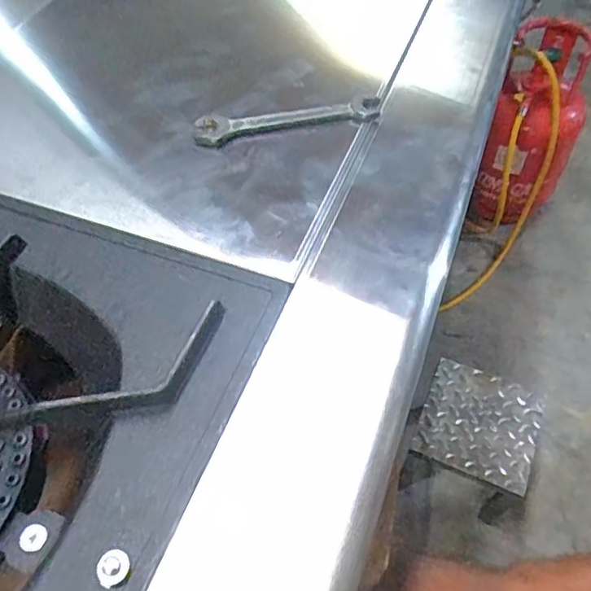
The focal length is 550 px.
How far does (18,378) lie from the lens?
28.9 cm

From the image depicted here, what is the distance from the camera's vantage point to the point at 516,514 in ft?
4.198

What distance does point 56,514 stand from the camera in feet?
0.828

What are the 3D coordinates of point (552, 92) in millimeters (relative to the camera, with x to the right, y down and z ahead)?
(695, -550, 1492)

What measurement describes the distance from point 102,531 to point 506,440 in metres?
1.066

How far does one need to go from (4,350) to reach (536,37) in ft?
4.981

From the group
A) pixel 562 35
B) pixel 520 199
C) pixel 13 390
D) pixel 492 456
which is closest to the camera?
pixel 13 390

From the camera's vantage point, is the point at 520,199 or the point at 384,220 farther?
the point at 520,199

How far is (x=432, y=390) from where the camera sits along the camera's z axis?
3.949 ft

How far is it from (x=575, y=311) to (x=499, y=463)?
0.759 metres

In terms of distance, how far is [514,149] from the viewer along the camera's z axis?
1.556 meters

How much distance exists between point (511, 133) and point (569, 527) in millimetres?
1009

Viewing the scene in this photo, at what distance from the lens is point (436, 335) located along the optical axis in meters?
1.541

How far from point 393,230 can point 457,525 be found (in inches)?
47.22

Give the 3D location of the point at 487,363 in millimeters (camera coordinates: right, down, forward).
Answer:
(531, 188, 1527)

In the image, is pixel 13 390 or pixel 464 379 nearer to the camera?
pixel 13 390

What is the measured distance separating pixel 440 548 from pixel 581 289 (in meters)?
0.908

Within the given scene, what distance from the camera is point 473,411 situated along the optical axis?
46.00 inches

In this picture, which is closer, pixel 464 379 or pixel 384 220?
pixel 384 220

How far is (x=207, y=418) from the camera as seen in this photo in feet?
0.792

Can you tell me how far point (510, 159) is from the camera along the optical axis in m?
1.591

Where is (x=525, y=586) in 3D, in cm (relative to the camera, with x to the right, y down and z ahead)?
(15.2, 19.2, 36.4)

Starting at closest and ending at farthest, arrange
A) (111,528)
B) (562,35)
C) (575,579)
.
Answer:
(111,528) < (575,579) < (562,35)
